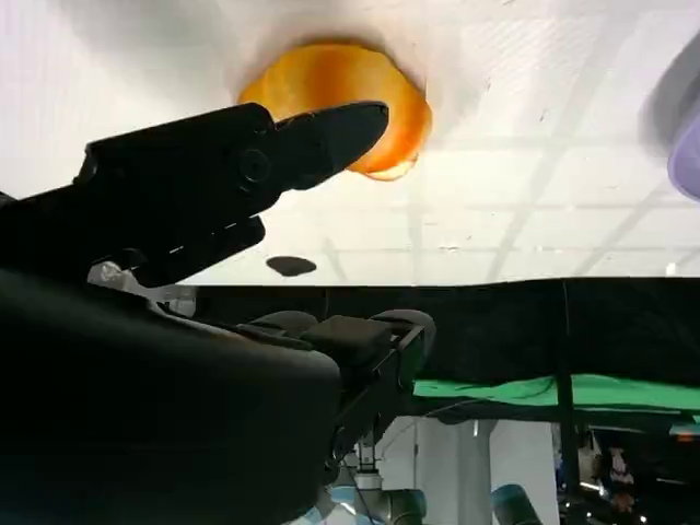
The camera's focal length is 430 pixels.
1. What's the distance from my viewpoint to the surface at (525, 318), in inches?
31.2 inches
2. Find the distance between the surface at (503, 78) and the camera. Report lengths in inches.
8.7 inches
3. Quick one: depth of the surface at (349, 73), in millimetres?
199 millimetres
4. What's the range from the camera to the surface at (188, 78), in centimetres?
23.2 centimetres
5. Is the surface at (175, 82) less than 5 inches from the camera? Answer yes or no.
No
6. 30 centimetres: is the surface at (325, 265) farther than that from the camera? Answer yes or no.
Yes
